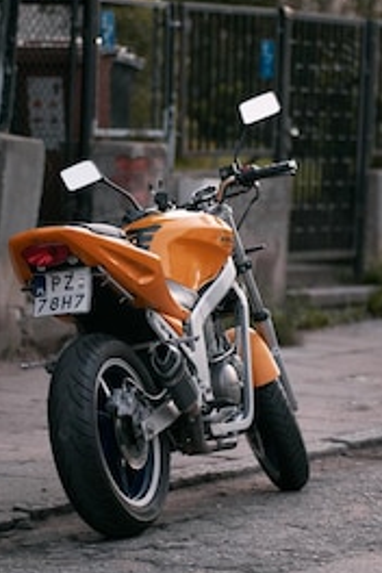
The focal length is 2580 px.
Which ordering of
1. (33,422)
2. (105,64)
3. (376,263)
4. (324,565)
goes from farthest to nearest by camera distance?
(376,263) → (105,64) → (33,422) → (324,565)

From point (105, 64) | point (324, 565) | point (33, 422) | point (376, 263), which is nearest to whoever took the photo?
point (324, 565)

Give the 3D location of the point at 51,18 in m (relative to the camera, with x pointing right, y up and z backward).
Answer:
(-0.80, 1.53, -14.76)

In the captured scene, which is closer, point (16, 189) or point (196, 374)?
point (196, 374)

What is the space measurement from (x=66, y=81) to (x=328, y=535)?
20.5 ft

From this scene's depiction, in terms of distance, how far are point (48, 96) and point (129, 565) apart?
6.74m

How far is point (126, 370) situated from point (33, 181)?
4846 millimetres

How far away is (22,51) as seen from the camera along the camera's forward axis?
14.7 meters

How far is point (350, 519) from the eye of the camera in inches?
363

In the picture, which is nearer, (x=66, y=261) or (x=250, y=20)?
(x=66, y=261)

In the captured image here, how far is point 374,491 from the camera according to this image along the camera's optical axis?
9.99 metres

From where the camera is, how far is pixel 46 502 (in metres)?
9.37

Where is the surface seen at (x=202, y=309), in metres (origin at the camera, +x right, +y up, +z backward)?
(0.04, -0.08, -9.26)

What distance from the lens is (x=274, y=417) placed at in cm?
960

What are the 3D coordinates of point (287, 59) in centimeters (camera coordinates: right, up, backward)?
(63, 149, -1692)

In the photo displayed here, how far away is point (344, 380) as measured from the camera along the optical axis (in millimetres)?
13747

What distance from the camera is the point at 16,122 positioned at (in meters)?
14.7

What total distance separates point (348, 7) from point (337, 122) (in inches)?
463

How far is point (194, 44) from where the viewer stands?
1604 cm

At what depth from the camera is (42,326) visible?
13856 millimetres

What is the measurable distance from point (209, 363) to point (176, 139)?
6654 mm

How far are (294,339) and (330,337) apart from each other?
2.23 feet
